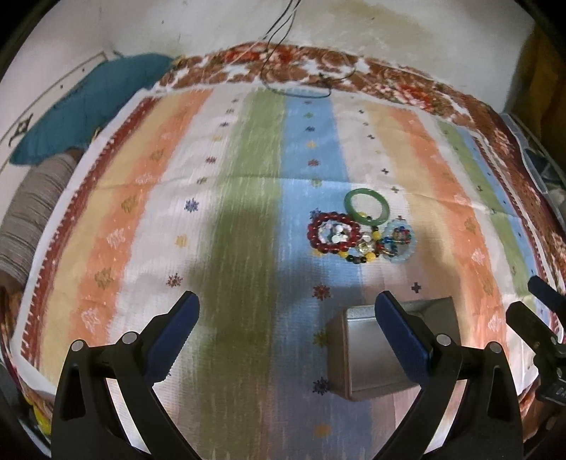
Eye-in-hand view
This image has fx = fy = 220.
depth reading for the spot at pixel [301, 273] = 269 millimeters.
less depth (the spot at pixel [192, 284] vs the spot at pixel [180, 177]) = The spot at pixel [192, 284].
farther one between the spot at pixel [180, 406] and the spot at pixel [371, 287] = The spot at pixel [371, 287].
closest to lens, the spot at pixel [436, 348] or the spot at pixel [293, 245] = The spot at pixel [436, 348].
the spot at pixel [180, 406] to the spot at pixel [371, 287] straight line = 280 millimeters.
